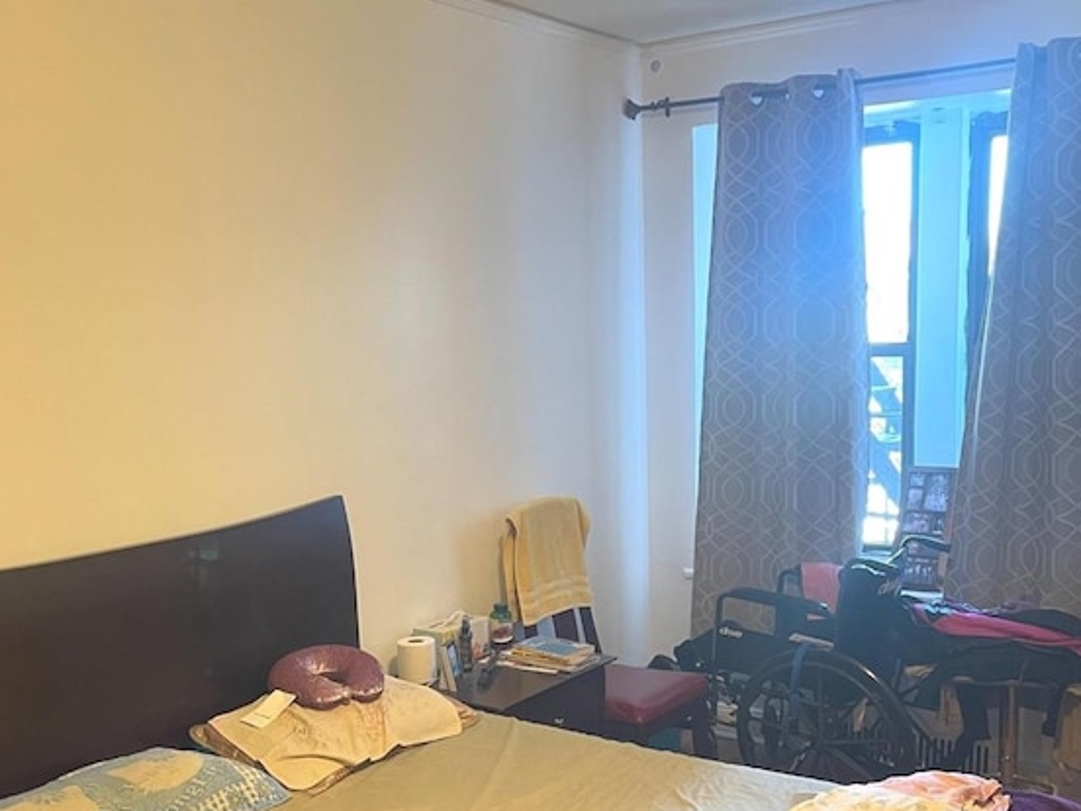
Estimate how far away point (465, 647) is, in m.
3.668
